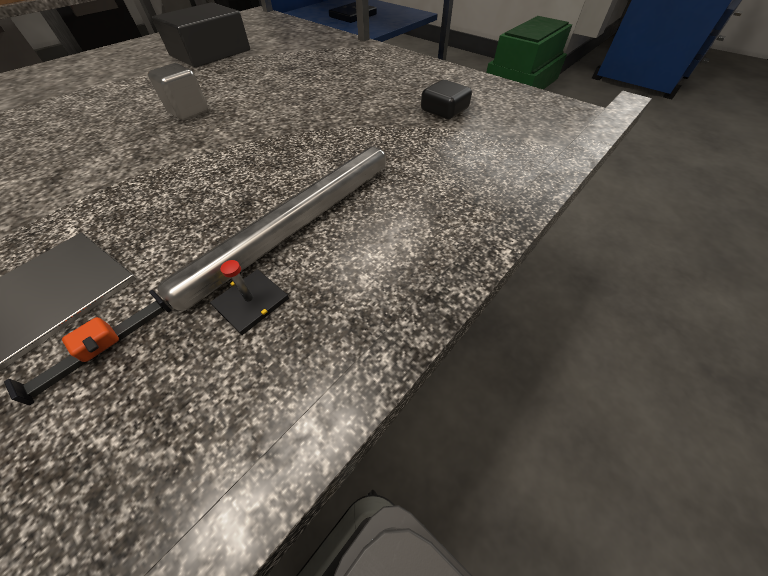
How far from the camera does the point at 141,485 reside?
1.450 ft

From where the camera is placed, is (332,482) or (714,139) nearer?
(332,482)

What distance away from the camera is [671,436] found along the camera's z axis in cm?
126.6

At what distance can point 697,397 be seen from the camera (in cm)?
135.6

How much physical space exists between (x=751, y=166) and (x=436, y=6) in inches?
136.55

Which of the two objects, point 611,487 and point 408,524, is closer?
point 408,524

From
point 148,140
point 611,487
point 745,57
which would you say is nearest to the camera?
point 148,140

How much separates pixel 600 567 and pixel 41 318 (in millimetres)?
1641

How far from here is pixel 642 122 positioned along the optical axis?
2750 mm

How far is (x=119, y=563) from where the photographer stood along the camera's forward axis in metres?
0.393

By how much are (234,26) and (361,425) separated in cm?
168.9

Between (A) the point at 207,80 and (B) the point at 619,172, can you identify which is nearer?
(A) the point at 207,80

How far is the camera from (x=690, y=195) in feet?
7.079

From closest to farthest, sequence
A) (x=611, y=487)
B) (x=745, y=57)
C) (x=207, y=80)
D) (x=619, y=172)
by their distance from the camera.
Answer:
(x=611, y=487), (x=207, y=80), (x=619, y=172), (x=745, y=57)

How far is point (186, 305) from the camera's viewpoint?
0.592 meters

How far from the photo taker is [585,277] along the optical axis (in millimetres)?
1745

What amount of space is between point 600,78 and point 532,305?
10.199 ft

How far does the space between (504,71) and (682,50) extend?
4.832 feet

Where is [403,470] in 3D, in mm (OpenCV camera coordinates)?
(73, 687, 1202)

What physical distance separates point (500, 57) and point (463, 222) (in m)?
3.023

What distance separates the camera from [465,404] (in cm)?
134.5

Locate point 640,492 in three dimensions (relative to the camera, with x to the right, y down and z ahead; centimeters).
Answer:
(92.8, 74.0, 115.5)

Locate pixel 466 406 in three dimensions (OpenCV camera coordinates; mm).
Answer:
(346, 498, 1340)
